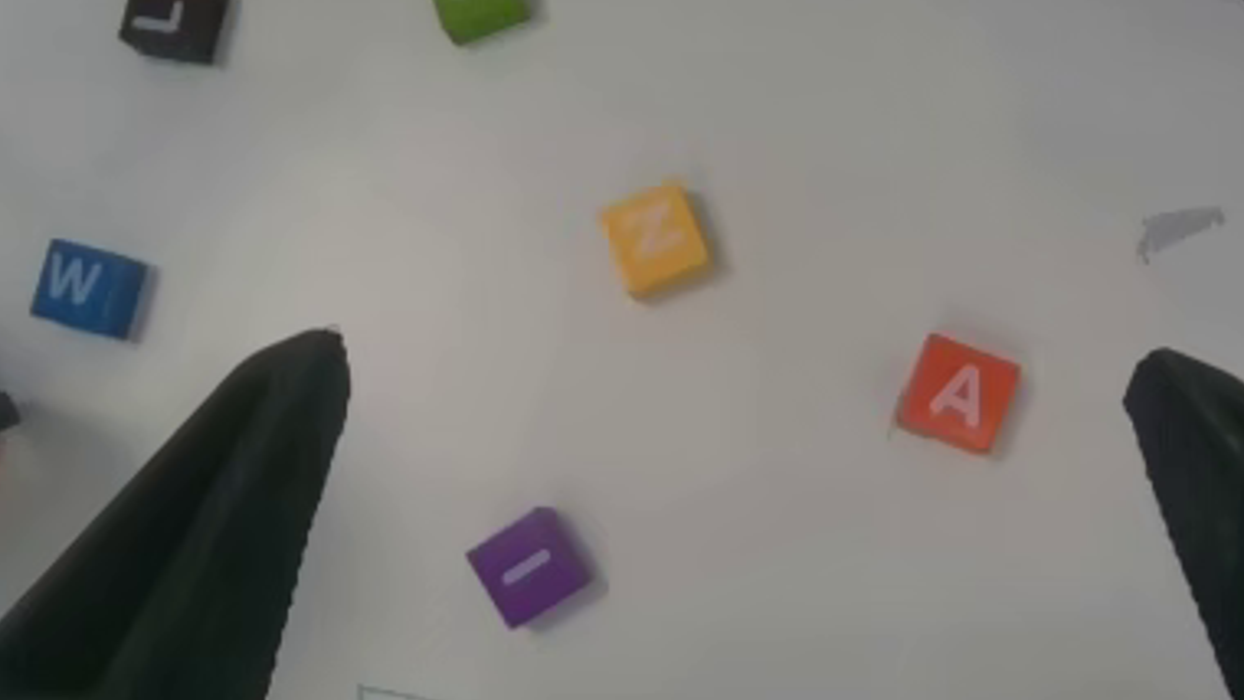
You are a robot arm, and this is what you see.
If someone looks at this photo as it is, which side, left or right, should they search for the black block @ [178, 4]?
(1) left
(2) right
-> 1
If the yellow block @ [649, 224] and the black block @ [178, 4] traded places in a tray, with the black block @ [178, 4] moving to where the yellow block @ [649, 224] is, which way in the image would the black block @ [178, 4] move, right or left?
(1) right
(2) left
-> 1
